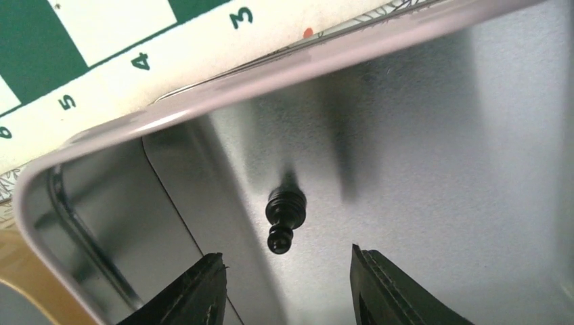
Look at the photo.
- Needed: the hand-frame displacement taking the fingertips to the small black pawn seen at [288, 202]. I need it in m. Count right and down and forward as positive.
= (-0.003, -0.011, 0.023)
